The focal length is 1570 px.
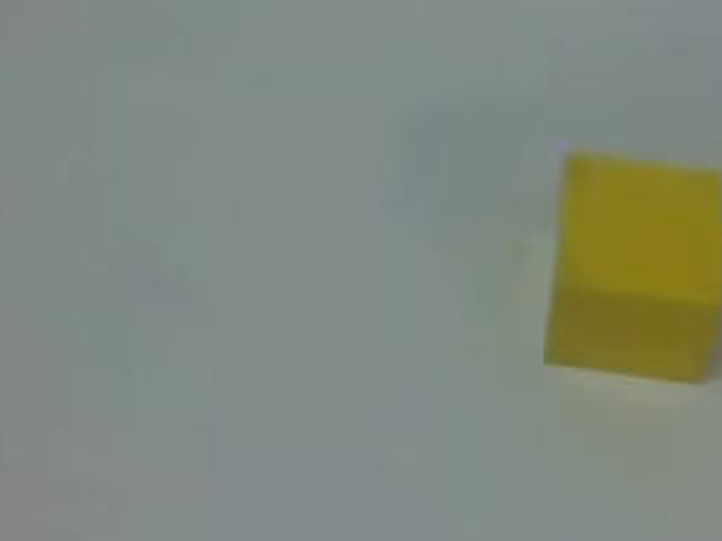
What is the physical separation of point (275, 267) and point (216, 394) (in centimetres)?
4.1

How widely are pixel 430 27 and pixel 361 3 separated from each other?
0.023 metres

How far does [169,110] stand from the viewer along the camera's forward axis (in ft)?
1.483

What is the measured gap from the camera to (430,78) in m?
0.459

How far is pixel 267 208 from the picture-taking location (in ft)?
1.415

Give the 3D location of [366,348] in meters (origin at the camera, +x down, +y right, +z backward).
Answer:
(0.020, 0.001, -0.405)

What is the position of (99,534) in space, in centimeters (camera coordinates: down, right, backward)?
(6.2, -6.1, -37.6)

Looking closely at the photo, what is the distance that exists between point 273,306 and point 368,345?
0.028m

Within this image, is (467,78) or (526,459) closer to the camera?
(526,459)

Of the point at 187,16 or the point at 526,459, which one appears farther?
the point at 187,16

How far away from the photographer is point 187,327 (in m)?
0.409

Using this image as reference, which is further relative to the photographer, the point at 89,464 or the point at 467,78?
the point at 467,78

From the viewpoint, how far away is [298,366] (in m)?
0.402

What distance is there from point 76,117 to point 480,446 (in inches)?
6.03

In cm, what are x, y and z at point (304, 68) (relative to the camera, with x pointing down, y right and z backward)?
(-5.9, -1.7, -46.1)

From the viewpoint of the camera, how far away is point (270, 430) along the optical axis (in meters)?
0.391

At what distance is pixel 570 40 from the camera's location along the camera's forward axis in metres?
0.468

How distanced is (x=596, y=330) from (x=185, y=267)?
110 mm

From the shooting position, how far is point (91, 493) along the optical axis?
0.382m

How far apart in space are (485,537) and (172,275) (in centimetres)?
10.9

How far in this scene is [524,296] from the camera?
1.360 feet
